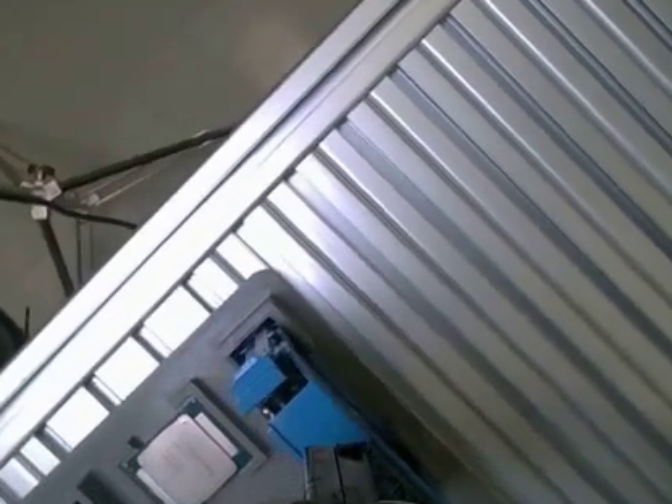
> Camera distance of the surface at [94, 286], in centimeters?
33.6
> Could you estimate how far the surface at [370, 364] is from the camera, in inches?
13.8
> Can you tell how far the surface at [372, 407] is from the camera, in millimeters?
348
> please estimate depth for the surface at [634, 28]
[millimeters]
362
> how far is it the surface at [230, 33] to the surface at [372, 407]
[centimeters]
96.2
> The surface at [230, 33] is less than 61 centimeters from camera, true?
no
